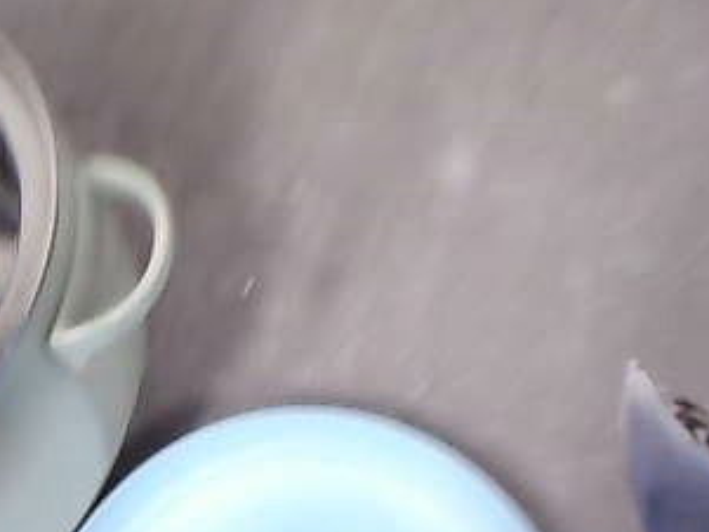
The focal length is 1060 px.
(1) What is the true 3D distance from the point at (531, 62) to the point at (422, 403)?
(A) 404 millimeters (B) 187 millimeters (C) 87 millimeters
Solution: B
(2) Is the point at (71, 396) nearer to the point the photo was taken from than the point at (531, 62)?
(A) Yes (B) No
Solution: A
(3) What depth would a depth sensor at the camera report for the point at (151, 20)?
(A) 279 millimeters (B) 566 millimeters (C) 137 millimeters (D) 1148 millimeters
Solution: B
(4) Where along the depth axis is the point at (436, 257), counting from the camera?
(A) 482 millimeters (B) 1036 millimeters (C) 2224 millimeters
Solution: A
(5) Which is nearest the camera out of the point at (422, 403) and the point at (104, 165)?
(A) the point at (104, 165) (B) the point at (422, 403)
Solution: A
